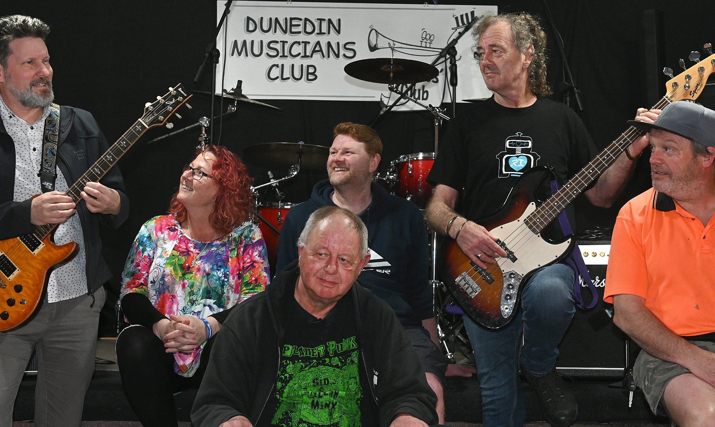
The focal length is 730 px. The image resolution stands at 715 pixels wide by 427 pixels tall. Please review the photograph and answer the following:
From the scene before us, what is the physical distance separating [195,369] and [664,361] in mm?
1846

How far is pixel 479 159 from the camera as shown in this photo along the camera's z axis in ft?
11.0

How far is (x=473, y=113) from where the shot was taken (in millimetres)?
3480

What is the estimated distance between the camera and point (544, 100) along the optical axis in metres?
3.43

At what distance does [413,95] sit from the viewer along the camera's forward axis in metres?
5.35

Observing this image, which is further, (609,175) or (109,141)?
(109,141)

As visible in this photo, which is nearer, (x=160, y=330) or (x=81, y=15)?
(x=160, y=330)

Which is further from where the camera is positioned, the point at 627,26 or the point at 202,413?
the point at 627,26

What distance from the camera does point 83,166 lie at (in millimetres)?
3232

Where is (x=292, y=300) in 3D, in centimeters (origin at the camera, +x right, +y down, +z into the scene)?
(-22, 29, 246)

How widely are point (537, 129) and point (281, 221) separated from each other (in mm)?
1910

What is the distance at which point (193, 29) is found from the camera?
18.1 ft

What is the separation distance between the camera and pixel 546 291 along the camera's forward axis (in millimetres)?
2945

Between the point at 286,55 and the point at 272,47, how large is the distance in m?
0.11

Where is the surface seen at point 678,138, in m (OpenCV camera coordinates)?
(1.16, -0.27, 2.59)

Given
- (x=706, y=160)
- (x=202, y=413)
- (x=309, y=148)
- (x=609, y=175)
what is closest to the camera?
(x=202, y=413)

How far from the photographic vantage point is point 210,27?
549 centimetres

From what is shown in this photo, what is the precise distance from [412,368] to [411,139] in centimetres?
330

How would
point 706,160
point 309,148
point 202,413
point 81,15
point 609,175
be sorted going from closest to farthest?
point 202,413
point 706,160
point 609,175
point 309,148
point 81,15

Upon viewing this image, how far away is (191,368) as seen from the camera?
306 cm

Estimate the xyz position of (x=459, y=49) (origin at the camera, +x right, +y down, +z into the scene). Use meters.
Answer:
(0.76, -1.21, 5.36)

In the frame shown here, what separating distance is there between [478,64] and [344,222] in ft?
8.95

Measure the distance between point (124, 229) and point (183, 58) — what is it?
135 cm
